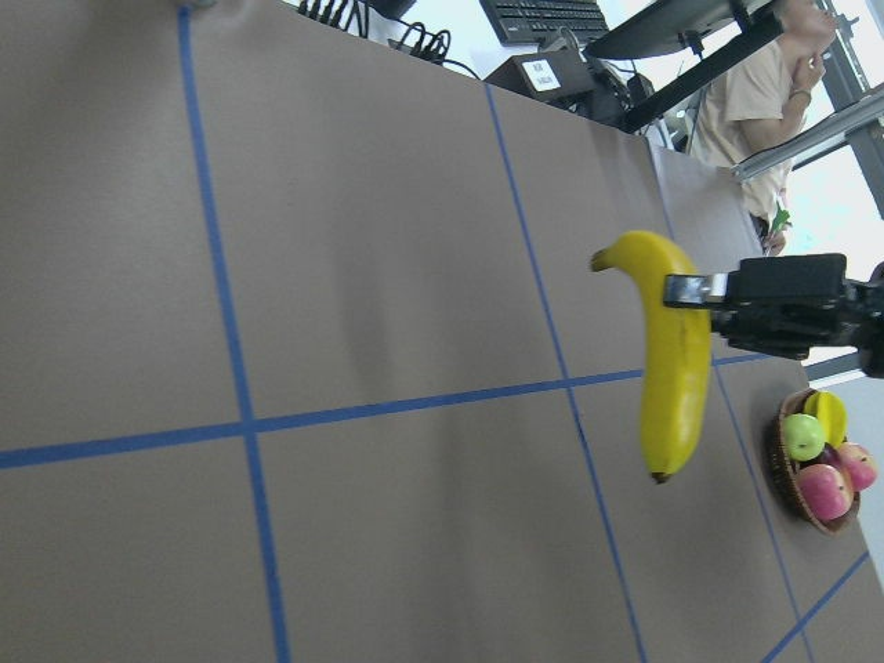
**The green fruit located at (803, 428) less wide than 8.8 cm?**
yes

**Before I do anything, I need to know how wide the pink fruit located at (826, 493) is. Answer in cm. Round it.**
I'd say 7 cm.

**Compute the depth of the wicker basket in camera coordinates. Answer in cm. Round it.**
The camera is 93 cm from the wicker basket.

